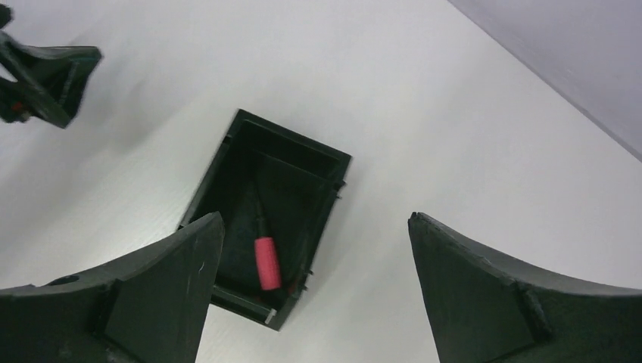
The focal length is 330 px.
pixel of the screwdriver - x=267, y=263
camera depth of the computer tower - not in frame
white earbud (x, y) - not visible
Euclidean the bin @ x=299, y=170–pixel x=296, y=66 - 13.8 centimetres
